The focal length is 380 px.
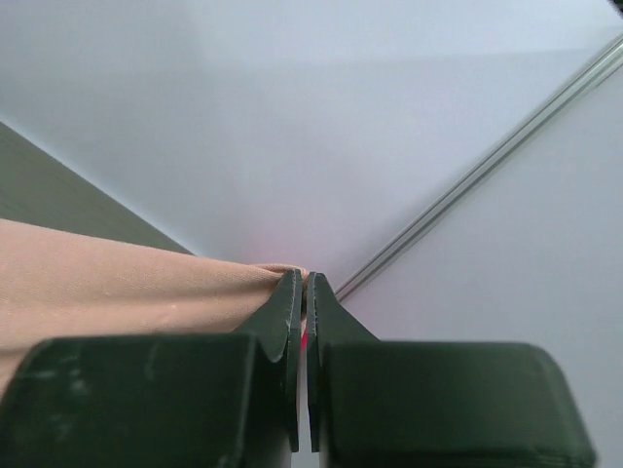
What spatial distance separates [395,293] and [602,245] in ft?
1.26

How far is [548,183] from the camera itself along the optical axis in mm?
694

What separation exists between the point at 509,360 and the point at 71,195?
38.12 inches

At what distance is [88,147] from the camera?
84.9 centimetres

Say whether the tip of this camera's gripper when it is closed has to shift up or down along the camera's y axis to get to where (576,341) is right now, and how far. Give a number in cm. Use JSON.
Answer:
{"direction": "down", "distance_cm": 14.0}

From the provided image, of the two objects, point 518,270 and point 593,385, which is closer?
point 593,385

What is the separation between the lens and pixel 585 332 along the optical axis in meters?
0.55

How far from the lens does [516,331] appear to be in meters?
0.61

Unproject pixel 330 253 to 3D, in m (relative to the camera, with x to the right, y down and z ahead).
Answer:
(0.043, 0.050, 0.945)

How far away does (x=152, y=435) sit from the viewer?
1.17 inches

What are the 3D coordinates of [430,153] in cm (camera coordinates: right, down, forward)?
(25.1, -17.0, 81.0)

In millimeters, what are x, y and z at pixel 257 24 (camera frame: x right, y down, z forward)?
(-105, -394, 715)

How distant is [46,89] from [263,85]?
46.3 cm

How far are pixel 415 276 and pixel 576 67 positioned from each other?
50.2cm

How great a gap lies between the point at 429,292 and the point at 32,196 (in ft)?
2.70

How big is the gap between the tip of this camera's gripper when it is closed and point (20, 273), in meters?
0.12

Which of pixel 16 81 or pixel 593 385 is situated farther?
pixel 16 81

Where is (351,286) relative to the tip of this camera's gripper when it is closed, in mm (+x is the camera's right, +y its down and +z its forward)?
(100, 114, 810)

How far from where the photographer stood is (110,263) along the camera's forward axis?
155 millimetres

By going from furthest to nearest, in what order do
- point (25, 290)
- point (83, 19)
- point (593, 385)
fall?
point (83, 19)
point (593, 385)
point (25, 290)

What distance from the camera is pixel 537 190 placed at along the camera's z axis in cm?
70.4

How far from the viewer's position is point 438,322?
0.72 m

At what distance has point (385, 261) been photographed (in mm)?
917

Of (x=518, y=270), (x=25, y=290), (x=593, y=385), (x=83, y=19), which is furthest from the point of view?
(x=83, y=19)

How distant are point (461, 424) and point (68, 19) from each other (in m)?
0.96

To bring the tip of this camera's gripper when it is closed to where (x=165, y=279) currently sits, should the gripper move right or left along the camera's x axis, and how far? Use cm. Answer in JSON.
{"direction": "left", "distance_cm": 5.7}

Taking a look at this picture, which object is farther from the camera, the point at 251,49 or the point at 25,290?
the point at 251,49
